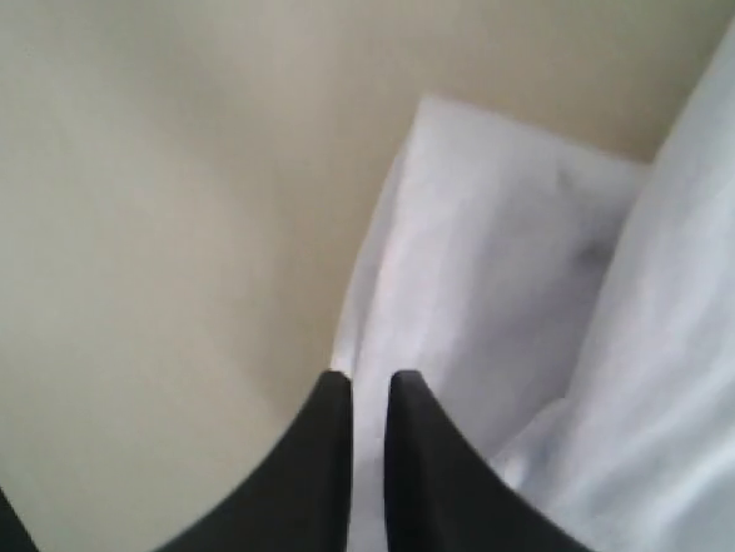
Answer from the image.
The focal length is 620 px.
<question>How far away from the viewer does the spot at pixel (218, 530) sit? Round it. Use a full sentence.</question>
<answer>The camera depth at the spot at pixel (218, 530) is 3in.</answer>
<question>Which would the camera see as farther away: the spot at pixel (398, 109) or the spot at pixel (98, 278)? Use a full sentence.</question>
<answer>Between the spot at pixel (398, 109) and the spot at pixel (98, 278), the greater distance from the camera belongs to the spot at pixel (98, 278).</answer>
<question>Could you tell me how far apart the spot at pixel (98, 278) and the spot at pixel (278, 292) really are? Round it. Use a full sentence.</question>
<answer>The spot at pixel (98, 278) and the spot at pixel (278, 292) sit about 2in from each other.</answer>
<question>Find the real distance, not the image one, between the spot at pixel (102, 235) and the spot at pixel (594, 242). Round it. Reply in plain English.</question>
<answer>Straight-line distance, the spot at pixel (102, 235) to the spot at pixel (594, 242): 5in.</answer>
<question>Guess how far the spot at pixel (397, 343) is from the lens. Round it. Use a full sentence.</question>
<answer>Seen from the camera, the spot at pixel (397, 343) lies at a depth of 6in.</answer>
